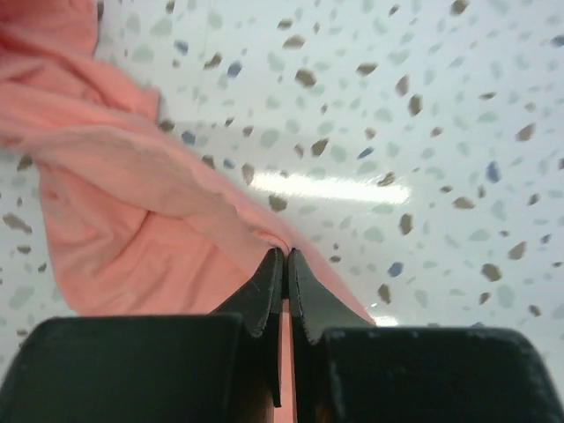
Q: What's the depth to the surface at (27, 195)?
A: About 33.2 cm
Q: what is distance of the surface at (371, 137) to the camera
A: About 34.2 cm
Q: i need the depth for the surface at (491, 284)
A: About 34.0 cm
